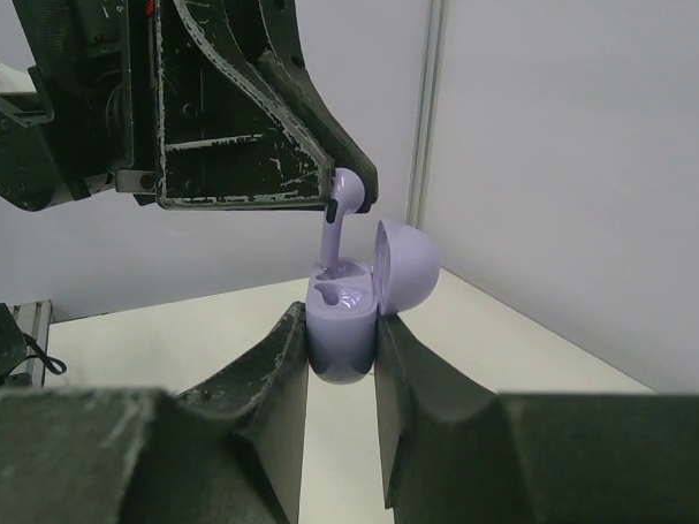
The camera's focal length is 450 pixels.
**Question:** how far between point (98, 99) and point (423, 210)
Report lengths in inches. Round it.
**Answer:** 32 inches

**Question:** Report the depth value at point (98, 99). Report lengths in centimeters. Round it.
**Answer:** It's 26 centimeters away.

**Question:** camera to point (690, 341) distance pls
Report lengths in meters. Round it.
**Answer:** Somewhere near 0.57 meters.

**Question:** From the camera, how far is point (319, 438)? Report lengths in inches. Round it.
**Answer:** About 19 inches from the camera.

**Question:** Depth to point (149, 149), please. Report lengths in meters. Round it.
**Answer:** That's 0.19 meters.

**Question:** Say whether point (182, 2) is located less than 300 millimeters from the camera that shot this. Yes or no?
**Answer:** yes

